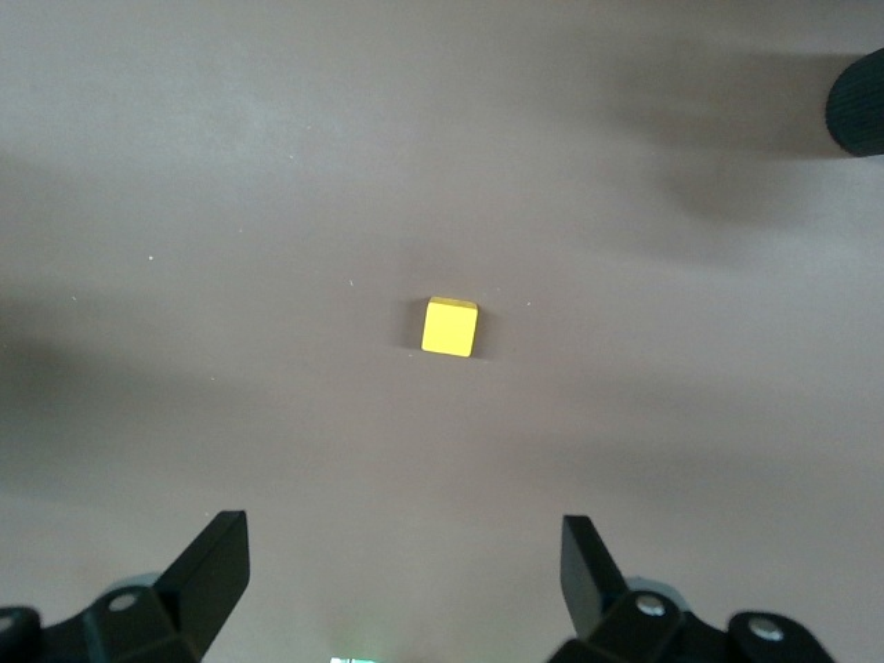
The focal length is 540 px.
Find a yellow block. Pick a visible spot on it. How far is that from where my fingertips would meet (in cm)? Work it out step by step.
Where the fingertips would meet: pixel (410, 528), depth: about 16.4 cm
Yellow block: pixel (449, 328), depth: about 52.7 cm
Forward = object depth - fingertip depth = 52.7 - 16.4 = 36.3 cm
Right of the fingertips: about 1.5 cm
Down from the fingertips: about -6.5 cm
Total distance = sqrt(forward^2 + right^2 + down^2) = sqrt(36.3^2 + 1.5^2 + (-6.5)^2) = 36.9 cm
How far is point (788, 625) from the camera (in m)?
0.096
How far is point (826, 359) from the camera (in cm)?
56.9
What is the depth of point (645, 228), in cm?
54.8
